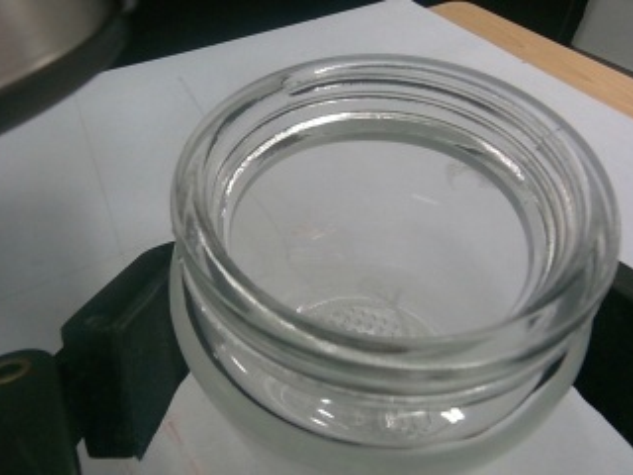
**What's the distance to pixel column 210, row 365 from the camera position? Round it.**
Its depth is about 8 cm.

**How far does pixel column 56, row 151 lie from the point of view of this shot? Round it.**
That's 35 cm.

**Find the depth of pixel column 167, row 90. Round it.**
40 cm, roughly.

